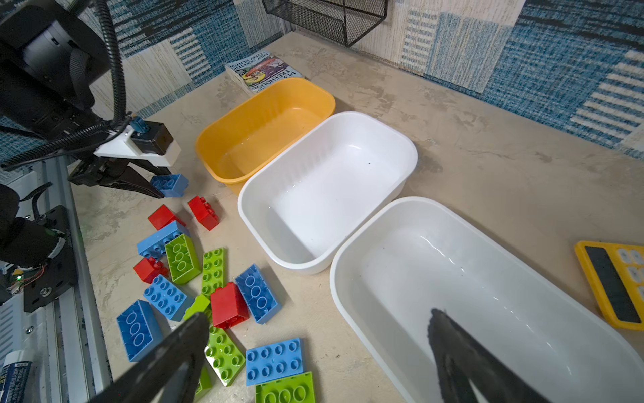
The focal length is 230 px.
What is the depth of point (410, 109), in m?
0.452
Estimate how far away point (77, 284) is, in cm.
36.7
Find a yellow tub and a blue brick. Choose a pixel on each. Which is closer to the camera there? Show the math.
Yellow tub: at (238, 144), depth ≈ 46.6 cm
Blue brick: at (273, 361), depth ≈ 25.0 cm
Depths: 25.0 < 46.6
Answer: blue brick
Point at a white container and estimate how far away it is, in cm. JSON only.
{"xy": [318, 190], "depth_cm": 38.0}
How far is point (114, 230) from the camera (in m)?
0.411
